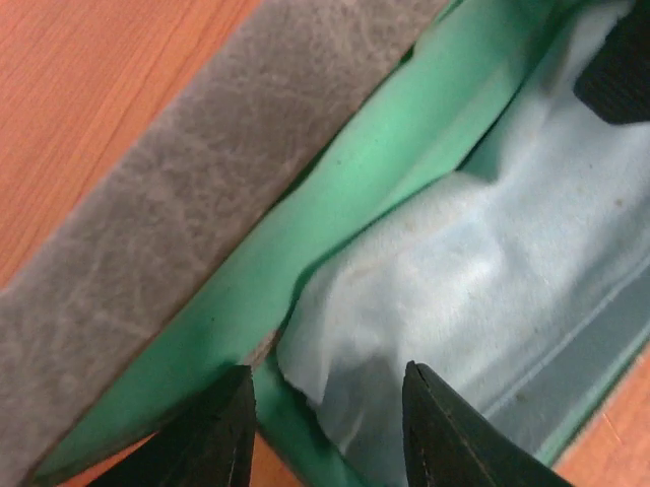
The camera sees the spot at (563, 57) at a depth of 0.101 m.
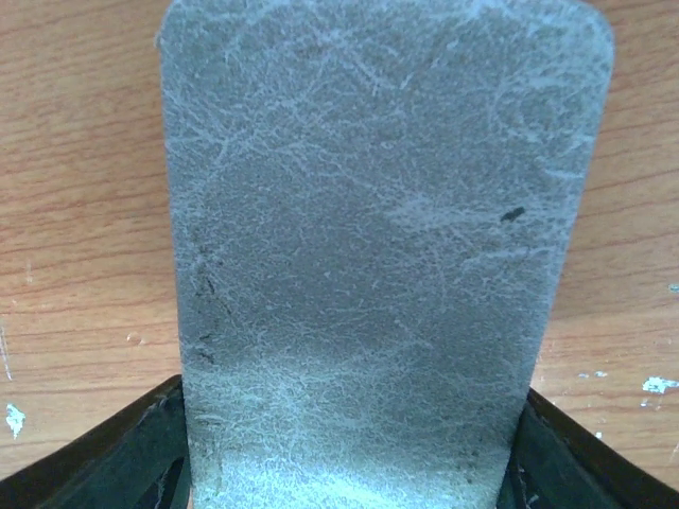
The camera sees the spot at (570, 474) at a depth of 0.066 m.
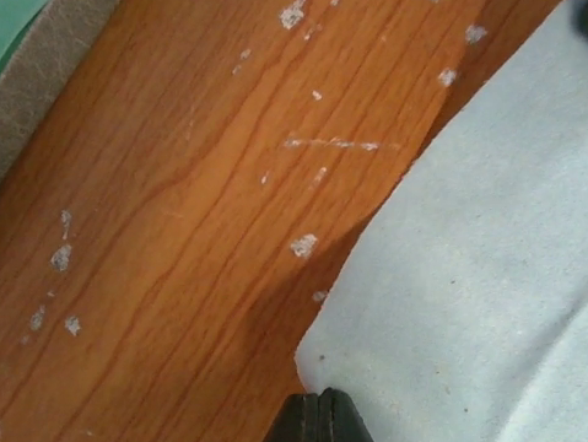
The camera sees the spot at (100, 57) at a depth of 0.123 m.
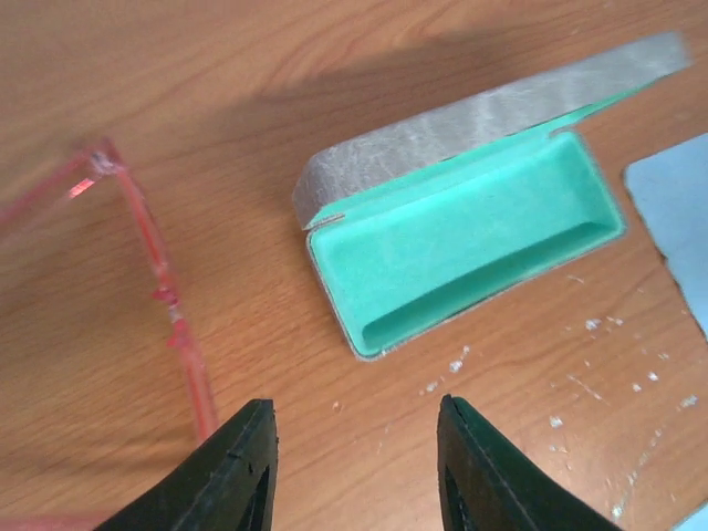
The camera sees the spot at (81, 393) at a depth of 0.182 m.
